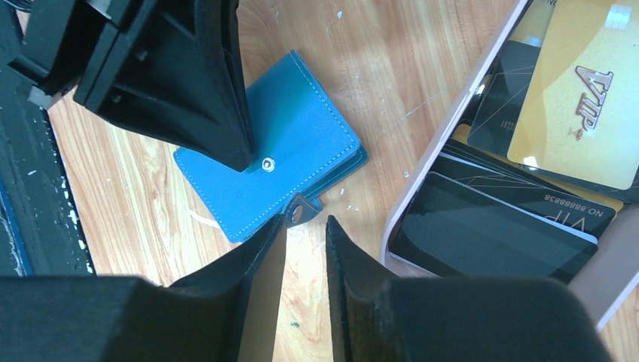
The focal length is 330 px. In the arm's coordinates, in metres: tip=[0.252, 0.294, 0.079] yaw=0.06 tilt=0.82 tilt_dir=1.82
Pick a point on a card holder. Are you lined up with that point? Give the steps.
Card holder: pixel (309, 147)
Going straight down, the gripper lands at: (326, 203)
Error right in the picture ≈ -0.005 m
Error up in the picture ≈ 0.034 m
Picture right, in the arm's axes = (cos(yaw), sin(yaw)) = (cos(0.06), sin(0.06)) = (0.998, 0.060)
Picture up, in the arm's axes = (-sin(yaw), cos(yaw)) = (-0.060, 0.998)
Move = error right × picture right + error up × picture up = -0.005 × (0.998, 0.060) + 0.034 × (-0.060, 0.998) = (-0.007, 0.034) m
New position = tip + move = (0.252, 0.294) + (-0.007, 0.034) = (0.245, 0.328) m
Distance to move = √((-0.007)² + 0.034²) = 0.035 m
Lined up (within 0.02 m)? 0.035 ≥ 0.02, so no
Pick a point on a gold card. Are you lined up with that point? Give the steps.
Gold card: pixel (576, 137)
Going straight down, the gripper lands at: (326, 203)
Error right in the picture ≈ 0.125 m
Error up in the picture ≈ 0.039 m
Picture right, in the arm's axes = (cos(yaw), sin(yaw)) = (cos(0.06), sin(0.06)) = (0.998, 0.060)
Picture up, in the arm's axes = (-sin(yaw), cos(yaw)) = (-0.060, 0.998)
Move = error right × picture right + error up × picture up = 0.125 × (0.998, 0.060) + 0.039 × (-0.060, 0.998) = (0.122, 0.046) m
New position = tip + move = (0.252, 0.294) + (0.122, 0.046) = (0.374, 0.340) m
Distance to move = √(0.122² + 0.046²) = 0.130 m
Lined up (within 0.02 m)? 0.130 ≥ 0.02, so no
